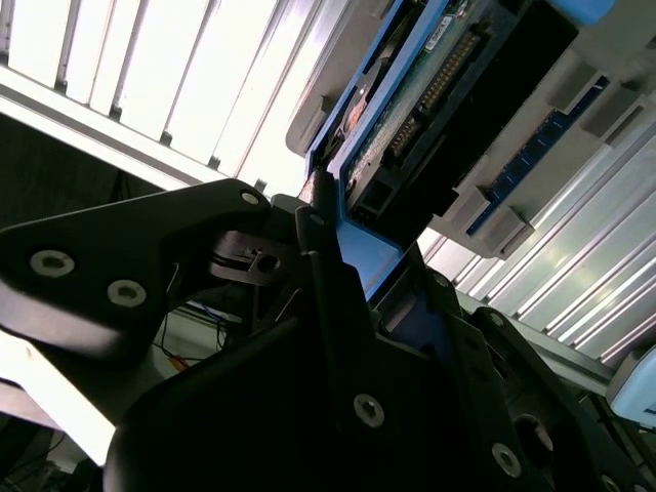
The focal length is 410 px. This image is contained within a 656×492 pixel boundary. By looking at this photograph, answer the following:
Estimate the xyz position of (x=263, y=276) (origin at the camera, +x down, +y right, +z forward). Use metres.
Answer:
(0.009, -0.017, 0.111)

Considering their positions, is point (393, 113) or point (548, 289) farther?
point (548, 289)

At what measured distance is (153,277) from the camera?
7.5 centimetres

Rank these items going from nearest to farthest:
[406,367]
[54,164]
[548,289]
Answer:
[406,367] < [548,289] < [54,164]

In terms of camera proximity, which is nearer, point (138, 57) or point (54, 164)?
point (138, 57)

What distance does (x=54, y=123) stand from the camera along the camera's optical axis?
0.997 feet

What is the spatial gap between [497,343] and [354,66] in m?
0.22

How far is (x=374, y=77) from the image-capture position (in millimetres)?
186

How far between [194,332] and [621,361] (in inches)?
46.62

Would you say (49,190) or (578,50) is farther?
(49,190)

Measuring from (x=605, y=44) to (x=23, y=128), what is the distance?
1379 mm

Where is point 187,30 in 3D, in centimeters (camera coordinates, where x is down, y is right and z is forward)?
(-14.3, -9.4, 27.0)

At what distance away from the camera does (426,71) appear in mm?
116

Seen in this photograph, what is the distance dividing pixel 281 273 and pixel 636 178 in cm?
33.4

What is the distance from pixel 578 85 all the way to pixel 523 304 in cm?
20.7

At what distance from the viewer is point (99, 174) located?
1.18 m

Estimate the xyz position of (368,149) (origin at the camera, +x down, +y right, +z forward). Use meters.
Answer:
(-0.032, 0.014, 0.141)

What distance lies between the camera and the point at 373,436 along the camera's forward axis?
0.205ft

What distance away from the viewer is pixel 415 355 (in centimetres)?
9.4

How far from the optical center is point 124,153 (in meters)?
0.32

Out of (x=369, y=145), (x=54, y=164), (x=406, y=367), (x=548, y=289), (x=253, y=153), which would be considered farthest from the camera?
(x=54, y=164)

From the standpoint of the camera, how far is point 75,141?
31.1 cm

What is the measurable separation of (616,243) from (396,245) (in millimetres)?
316
